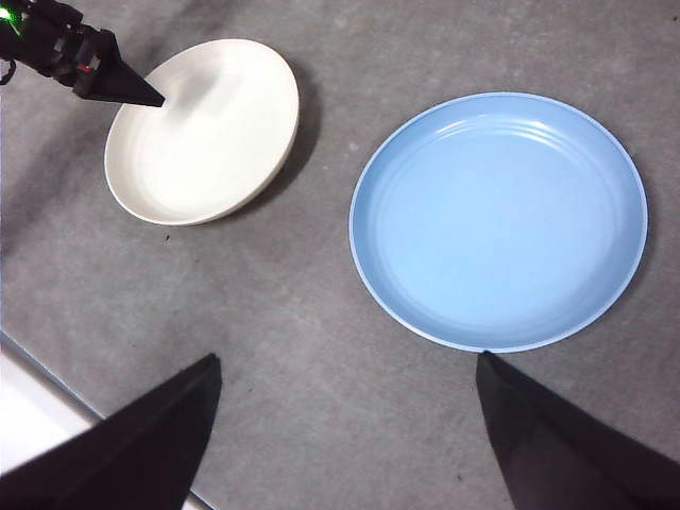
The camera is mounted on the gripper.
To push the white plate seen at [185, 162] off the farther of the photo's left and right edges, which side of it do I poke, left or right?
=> Left.
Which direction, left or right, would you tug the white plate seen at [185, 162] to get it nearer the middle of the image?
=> Right.
